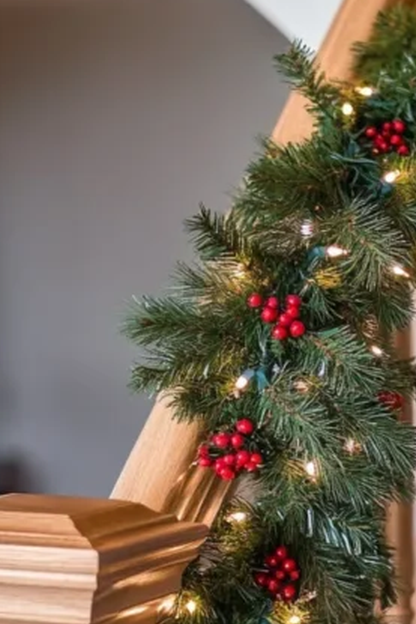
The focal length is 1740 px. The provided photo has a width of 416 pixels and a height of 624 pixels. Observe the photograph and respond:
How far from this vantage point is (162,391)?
55.3 inches

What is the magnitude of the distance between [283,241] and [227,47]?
6.37 m

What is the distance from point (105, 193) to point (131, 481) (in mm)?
6735

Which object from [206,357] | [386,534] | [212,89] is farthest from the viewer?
[212,89]

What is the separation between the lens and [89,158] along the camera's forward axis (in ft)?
26.6

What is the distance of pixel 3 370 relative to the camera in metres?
8.38

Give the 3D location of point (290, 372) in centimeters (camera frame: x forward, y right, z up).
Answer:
(141, 7, -5)

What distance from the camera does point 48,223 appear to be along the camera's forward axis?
8269 millimetres

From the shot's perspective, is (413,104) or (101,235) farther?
(101,235)

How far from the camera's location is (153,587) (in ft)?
4.12

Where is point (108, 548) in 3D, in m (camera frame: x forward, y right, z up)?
(1.18, -0.07, -0.16)

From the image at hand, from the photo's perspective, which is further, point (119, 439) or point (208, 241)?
point (119, 439)

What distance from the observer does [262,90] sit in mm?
7616

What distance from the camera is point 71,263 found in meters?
8.22

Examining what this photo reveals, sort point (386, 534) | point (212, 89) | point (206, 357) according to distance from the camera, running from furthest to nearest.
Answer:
point (212, 89) > point (386, 534) > point (206, 357)

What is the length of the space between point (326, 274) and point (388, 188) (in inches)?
4.7

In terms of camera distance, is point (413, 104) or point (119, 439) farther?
point (119, 439)

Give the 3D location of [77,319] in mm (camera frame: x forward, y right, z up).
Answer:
(8193, -614, -35)

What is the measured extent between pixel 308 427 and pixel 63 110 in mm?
6961

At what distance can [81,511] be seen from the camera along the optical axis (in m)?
1.21

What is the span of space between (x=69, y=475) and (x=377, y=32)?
6.67 metres

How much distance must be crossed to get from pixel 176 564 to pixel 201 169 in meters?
6.56

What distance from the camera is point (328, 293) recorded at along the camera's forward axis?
1.43 m
